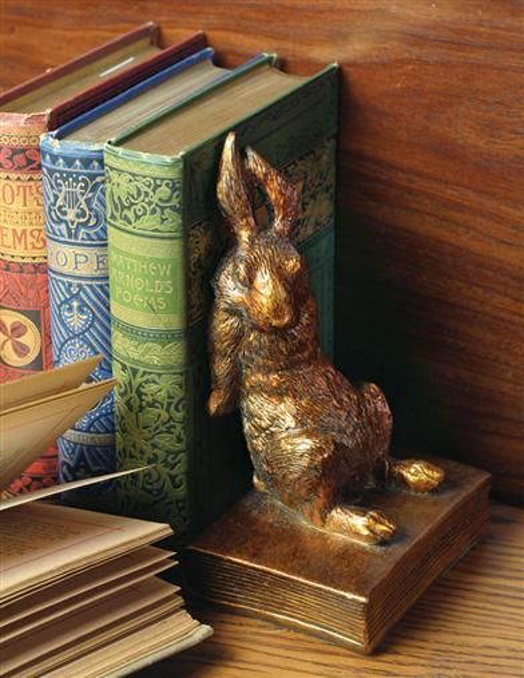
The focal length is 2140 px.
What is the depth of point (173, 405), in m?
0.92
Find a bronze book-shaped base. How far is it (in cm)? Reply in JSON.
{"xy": [337, 565], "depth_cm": 90.3}
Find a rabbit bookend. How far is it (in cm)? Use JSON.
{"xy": [312, 451], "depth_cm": 91.4}
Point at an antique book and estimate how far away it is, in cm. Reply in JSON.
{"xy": [185, 269], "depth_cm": 89.4}
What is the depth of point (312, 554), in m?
0.91
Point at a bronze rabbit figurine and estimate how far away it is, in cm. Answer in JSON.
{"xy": [293, 369], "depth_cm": 92.2}
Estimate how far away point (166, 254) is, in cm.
89.1
